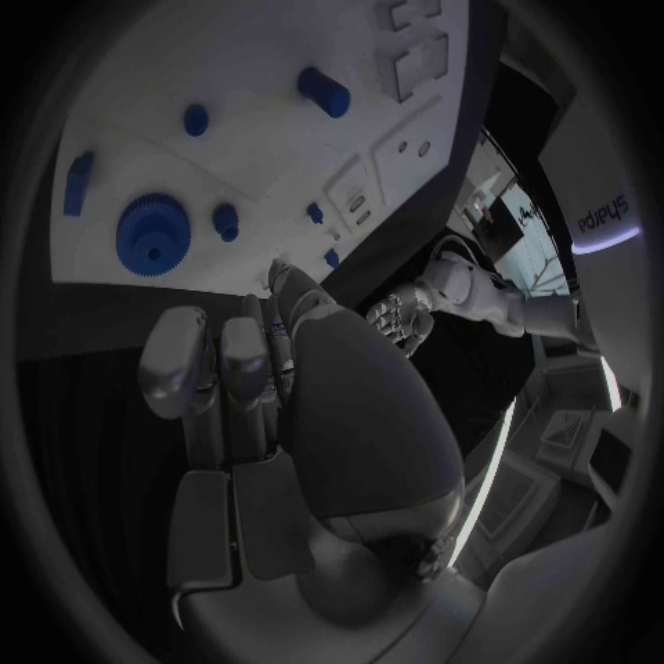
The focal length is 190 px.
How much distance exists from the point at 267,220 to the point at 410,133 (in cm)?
18.8

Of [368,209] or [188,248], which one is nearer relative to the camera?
[188,248]

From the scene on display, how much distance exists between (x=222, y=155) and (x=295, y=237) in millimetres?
139

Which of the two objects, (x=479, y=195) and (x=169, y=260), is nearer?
(x=169, y=260)

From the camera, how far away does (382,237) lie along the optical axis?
1.230 feet

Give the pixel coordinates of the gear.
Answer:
[148, 235]

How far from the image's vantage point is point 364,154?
170 millimetres

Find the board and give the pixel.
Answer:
[277, 154]

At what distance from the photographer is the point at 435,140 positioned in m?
0.185

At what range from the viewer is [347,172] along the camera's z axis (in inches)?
6.82

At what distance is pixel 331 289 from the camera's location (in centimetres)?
43.9

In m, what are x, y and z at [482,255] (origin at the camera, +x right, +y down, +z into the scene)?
(1.205, -0.475, 1.106)

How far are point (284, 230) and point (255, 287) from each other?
8.4cm

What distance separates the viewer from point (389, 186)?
0.756 feet

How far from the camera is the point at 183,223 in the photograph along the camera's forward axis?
10.8 centimetres

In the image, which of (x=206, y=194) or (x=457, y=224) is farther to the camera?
(x=457, y=224)

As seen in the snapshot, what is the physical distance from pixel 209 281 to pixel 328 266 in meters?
0.211

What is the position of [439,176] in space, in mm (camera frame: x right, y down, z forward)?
(219, -243, 277)

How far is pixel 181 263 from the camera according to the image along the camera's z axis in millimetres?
144
